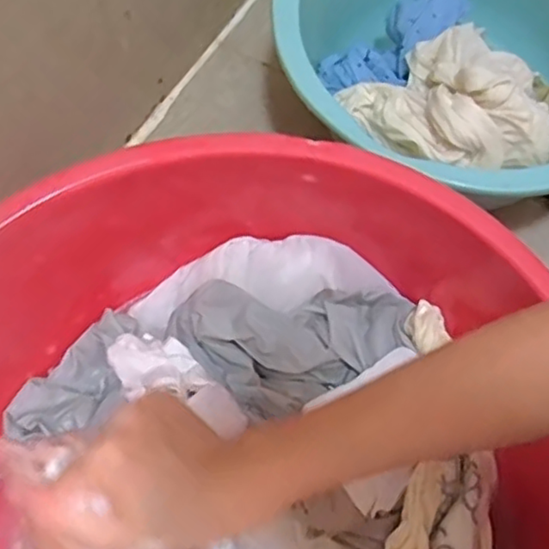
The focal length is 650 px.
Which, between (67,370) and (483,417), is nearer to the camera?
(483,417)

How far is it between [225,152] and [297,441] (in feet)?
0.73

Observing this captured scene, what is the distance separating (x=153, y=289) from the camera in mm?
603

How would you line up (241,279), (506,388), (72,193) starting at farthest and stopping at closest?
(241,279) → (72,193) → (506,388)

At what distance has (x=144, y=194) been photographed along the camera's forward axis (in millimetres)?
504

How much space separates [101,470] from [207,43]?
552 mm

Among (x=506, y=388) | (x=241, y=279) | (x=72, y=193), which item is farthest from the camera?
(x=241, y=279)

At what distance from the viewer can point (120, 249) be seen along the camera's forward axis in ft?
1.81

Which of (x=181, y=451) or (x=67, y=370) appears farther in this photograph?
(x=67, y=370)

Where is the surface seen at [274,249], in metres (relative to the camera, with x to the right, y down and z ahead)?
(0.001, -0.022, 0.550)

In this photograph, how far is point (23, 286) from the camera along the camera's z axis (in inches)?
20.45

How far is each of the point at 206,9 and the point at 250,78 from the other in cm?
8.9

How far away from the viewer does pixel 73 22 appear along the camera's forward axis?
1.799ft

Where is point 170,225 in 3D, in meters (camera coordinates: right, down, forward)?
(-0.085, -0.043, 0.558)

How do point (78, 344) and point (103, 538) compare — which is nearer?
point (103, 538)

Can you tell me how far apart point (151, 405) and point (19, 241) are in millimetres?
194

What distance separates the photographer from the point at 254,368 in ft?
1.81

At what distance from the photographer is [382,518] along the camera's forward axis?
46.9 centimetres

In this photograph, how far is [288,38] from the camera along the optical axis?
567 mm

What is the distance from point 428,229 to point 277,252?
13.1cm

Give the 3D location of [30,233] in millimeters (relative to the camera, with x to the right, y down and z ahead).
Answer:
(-171, -31, 485)

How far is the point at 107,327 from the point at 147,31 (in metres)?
0.29

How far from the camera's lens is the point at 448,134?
1.706 feet
